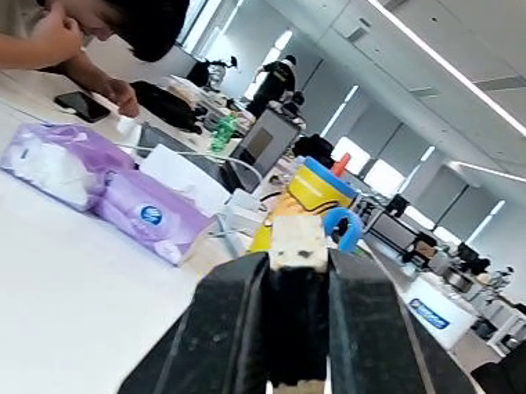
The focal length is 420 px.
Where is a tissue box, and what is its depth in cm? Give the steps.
Position in the image: (137, 203)
Endpoints: (106, 183), (194, 241)
Apparent span = sqrt((194 - 106)**2 + (241 - 183)**2) = 105 px
Real span ~ 12.1 cm
Depth = focal length * real span / apparent span = 420 * 12.1 / 105 = 48.4 cm
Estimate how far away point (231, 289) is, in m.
0.077
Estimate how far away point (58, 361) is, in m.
0.281
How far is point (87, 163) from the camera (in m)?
0.475
